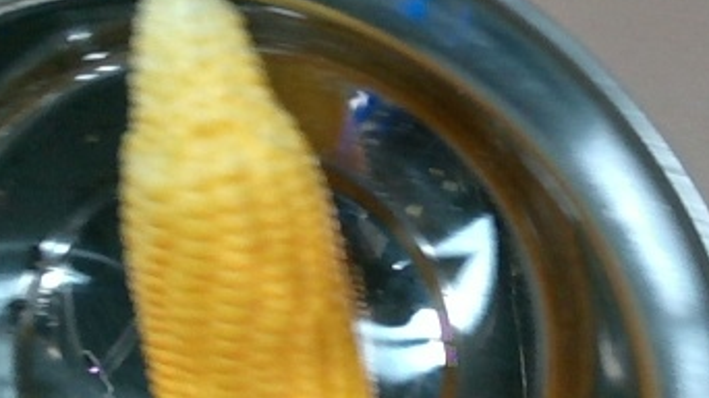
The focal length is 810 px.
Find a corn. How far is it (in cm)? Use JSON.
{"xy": [253, 388], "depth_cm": 18.8}
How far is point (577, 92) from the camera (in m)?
0.170
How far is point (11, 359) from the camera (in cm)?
25.7
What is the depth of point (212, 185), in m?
0.171
